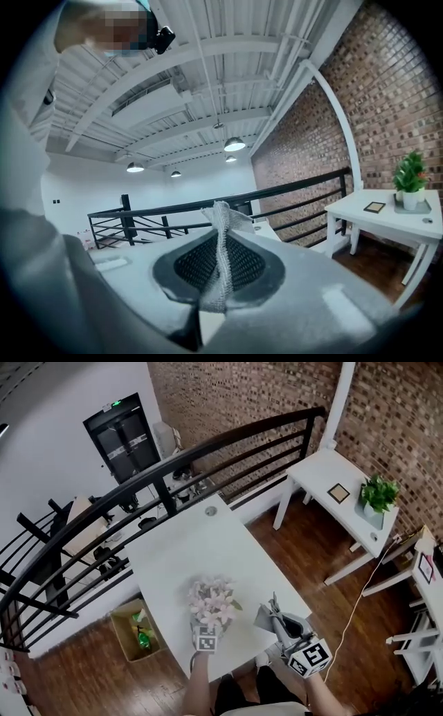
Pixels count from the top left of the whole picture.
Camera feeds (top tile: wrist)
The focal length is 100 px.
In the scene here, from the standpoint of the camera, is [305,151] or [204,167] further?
[204,167]

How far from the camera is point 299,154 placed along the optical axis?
1893 mm

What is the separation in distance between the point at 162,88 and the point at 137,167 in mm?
2356

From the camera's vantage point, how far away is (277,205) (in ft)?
11.052

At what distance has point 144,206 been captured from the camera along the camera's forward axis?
155.63 inches

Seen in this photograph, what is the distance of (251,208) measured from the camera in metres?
6.377

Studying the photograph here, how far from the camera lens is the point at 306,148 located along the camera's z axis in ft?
5.388

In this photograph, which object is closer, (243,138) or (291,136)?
(291,136)

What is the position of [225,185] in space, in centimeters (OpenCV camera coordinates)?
(17.5, 40.5, 593.1)

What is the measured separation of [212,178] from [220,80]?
4.831 meters

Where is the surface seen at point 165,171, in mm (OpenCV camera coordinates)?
(-3494, -371, 5936)

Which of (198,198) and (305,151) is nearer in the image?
(305,151)

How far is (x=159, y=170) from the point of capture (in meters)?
5.411

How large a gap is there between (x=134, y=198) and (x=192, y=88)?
175.65 inches

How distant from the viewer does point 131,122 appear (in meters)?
1.553

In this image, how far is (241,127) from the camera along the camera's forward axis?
3.627 metres

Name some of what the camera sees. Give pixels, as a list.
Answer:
- grey woven cloth [220,249]

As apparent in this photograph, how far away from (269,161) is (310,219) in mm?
3001
